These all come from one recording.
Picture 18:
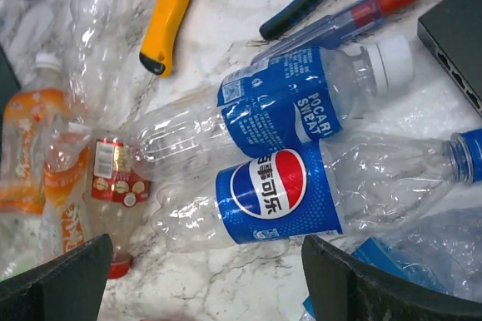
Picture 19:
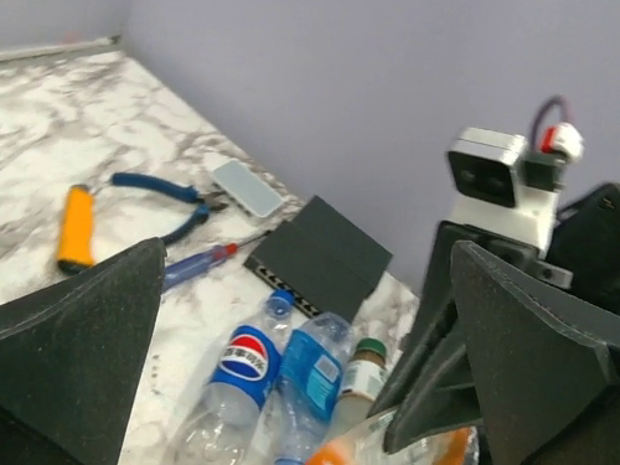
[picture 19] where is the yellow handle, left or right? Left.
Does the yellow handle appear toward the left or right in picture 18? Left.
